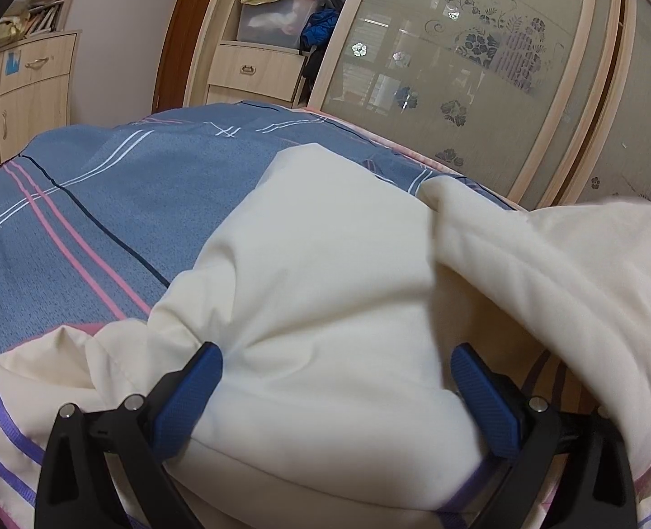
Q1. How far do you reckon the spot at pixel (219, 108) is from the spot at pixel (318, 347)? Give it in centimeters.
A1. About 65.5 centimeters

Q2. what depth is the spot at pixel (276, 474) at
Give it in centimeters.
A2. About 7.6 centimeters

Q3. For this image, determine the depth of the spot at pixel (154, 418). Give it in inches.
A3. About 2.3 inches

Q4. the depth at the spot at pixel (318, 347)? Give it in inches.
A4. About 4.2 inches

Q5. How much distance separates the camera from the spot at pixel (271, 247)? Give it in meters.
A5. About 0.119 meters

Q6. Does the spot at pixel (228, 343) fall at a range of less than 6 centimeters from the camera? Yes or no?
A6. No

